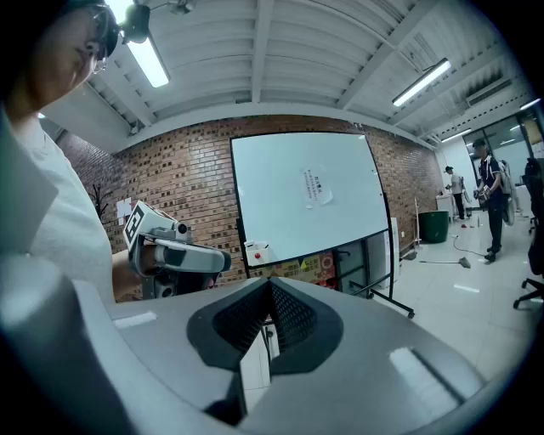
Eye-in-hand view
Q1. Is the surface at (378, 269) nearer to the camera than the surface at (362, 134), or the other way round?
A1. surface at (362, 134)

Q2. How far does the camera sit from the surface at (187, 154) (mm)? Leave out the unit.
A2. 1199

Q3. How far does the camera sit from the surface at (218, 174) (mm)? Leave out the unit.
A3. 1237

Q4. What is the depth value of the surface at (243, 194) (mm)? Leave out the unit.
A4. 751

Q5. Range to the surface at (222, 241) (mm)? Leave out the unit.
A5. 1187

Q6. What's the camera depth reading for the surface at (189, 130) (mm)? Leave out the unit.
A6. 1228

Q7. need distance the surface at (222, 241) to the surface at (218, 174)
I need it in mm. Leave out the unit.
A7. 687

